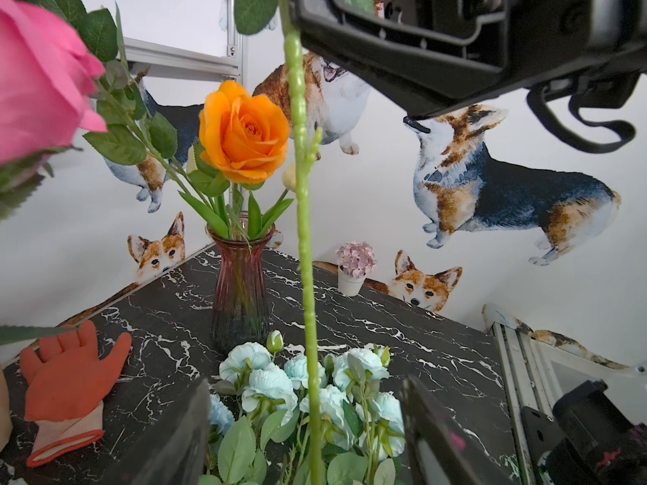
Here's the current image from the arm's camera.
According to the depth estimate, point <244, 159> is 0.213 meters from the camera.
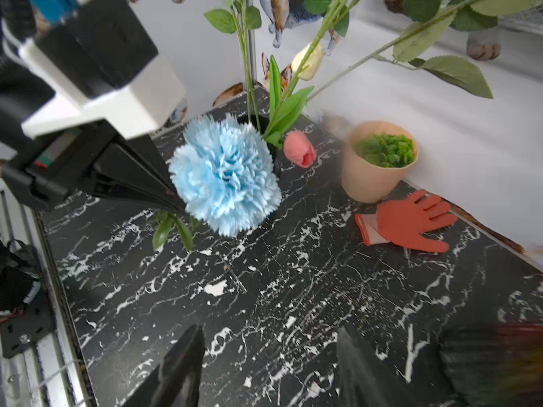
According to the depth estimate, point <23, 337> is 0.370 meters from the camera.
